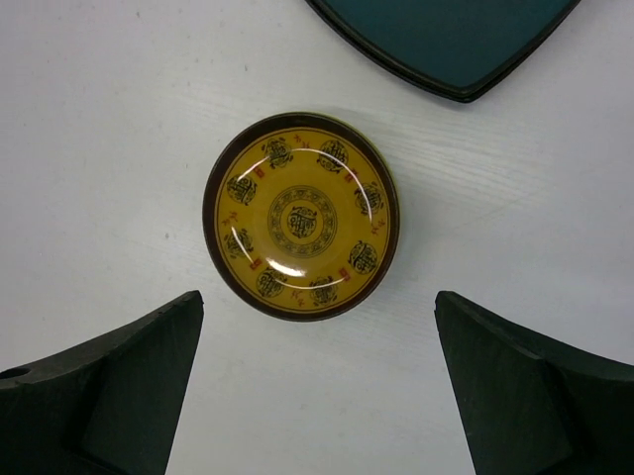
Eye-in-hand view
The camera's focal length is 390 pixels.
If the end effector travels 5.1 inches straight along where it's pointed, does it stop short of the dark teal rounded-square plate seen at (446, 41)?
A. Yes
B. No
A.
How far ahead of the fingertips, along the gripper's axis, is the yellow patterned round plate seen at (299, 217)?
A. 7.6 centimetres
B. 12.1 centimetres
B.
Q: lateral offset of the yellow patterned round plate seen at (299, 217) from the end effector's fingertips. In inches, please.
0.5 inches left.
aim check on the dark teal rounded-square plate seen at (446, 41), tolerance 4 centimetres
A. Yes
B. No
B.
